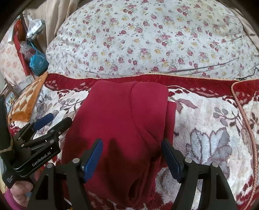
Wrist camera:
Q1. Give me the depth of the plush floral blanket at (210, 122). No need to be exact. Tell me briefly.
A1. Roughly 0.19 metres from the viewpoint.

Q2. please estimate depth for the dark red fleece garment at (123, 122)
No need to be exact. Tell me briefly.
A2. Roughly 0.16 metres.

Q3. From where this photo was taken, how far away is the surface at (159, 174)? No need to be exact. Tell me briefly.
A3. Somewhere near 0.15 metres.

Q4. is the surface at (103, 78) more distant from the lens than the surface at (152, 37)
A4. Yes.

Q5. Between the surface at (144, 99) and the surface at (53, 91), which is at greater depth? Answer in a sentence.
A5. The surface at (53, 91) is further.

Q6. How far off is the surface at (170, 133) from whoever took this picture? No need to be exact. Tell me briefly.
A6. 0.15 metres.

